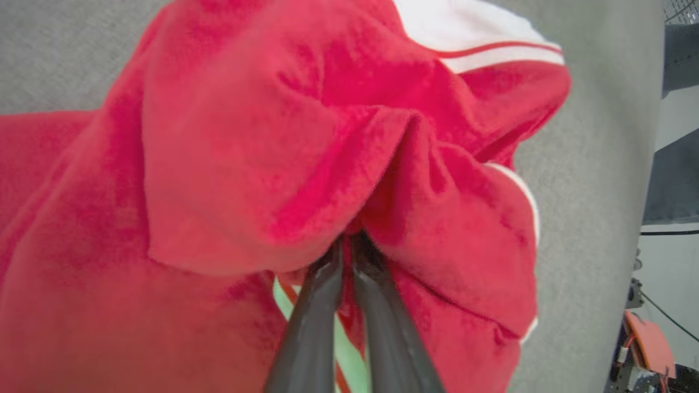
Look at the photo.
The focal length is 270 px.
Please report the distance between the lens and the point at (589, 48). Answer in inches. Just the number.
7
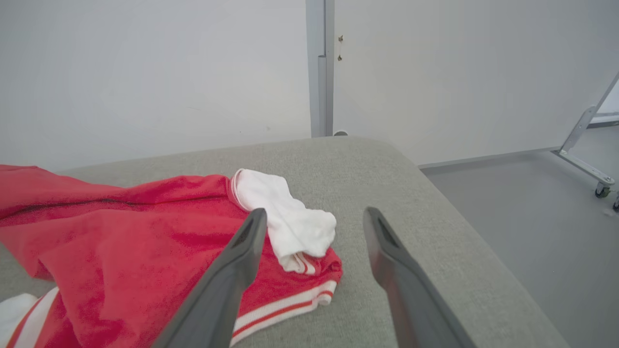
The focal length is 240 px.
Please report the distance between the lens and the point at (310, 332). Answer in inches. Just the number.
7
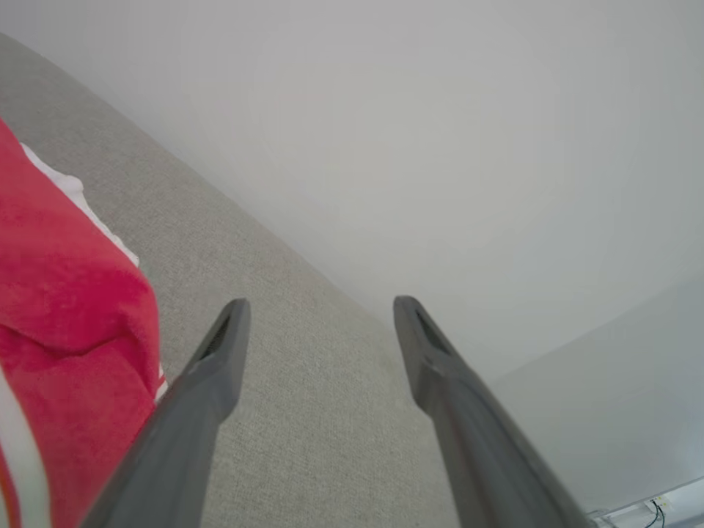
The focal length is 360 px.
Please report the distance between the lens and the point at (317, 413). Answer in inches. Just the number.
11
